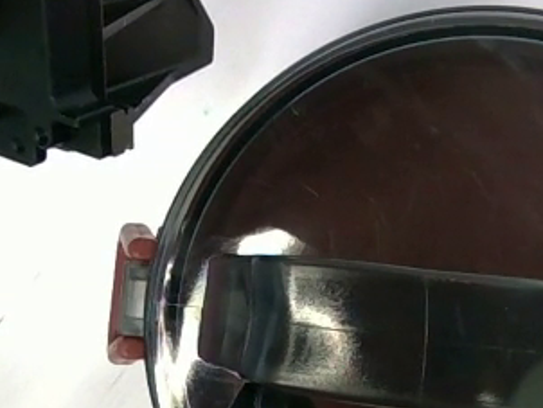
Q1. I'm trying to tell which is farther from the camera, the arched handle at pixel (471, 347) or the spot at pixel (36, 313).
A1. the spot at pixel (36, 313)

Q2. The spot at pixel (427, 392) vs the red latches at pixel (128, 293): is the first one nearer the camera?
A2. yes

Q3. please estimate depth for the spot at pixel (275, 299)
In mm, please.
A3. 118 millimeters

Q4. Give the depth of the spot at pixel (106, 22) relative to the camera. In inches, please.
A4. 6.8 inches

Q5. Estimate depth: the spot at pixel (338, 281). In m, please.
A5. 0.114 meters

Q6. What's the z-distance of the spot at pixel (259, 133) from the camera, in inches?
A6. 7.0 inches

